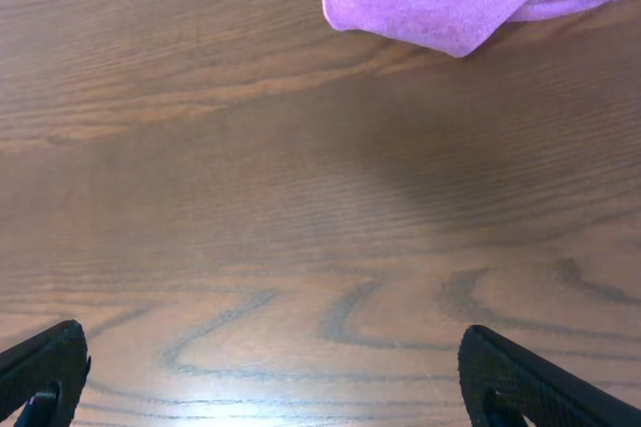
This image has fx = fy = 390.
The side-to-side move that centers the gripper on the purple cloth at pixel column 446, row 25 is 13 cm to the right.
The forward offset of the purple cloth from the gripper's fingertips along the tool axis is 25 cm.
